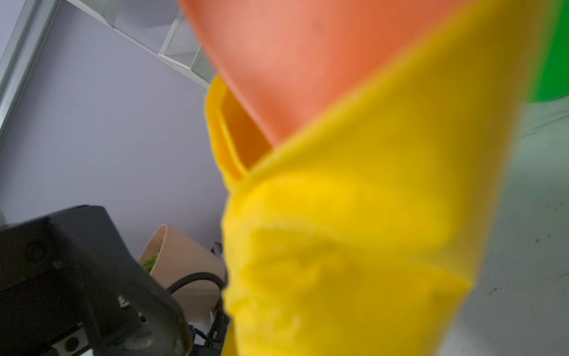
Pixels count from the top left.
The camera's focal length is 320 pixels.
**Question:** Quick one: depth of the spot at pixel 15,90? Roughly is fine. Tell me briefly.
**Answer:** Depth: 482 millimeters.

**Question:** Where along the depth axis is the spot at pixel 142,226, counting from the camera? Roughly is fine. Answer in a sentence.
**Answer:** It's 605 millimeters away.

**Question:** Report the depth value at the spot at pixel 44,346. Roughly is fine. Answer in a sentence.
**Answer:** That's 132 millimeters.

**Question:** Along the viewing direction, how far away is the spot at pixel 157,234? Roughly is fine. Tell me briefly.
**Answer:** Looks like 556 millimeters.

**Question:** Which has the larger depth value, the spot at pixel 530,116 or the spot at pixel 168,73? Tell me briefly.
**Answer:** The spot at pixel 168,73.

